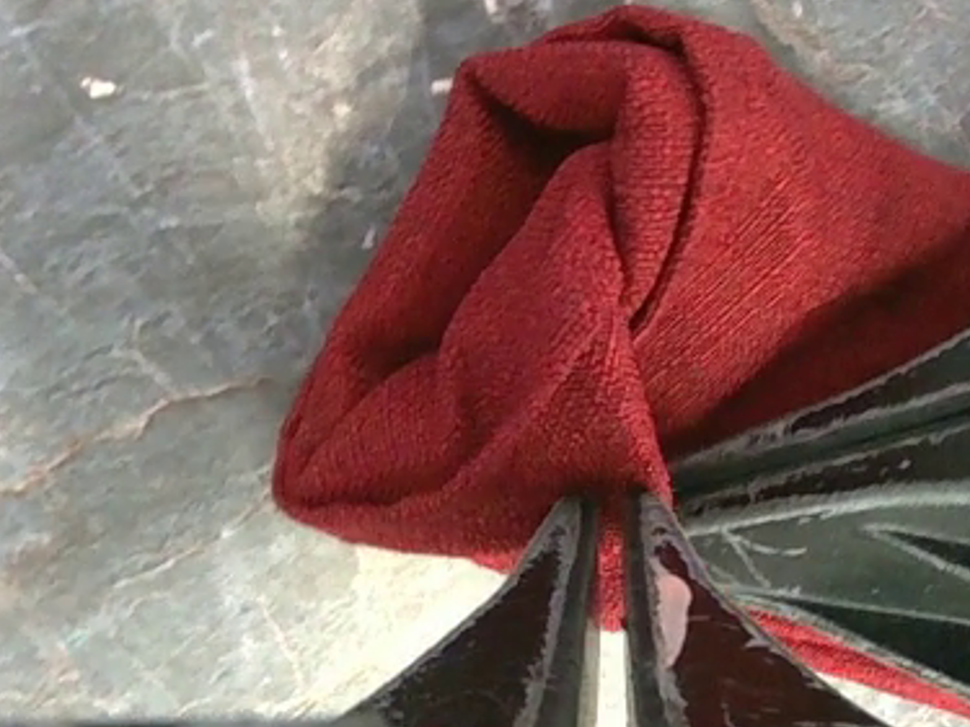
How wide do my fingers need to spread to hold the red napkin @ (x=676, y=254)? Give it in centimetres. No need to be exact. Write numbers in words.
Answer:
six centimetres
how big is the red napkin @ (x=676, y=254) lengthwise
Give it in centimetres. No need to be exact. Write numbers in words.
Answer:
nine centimetres
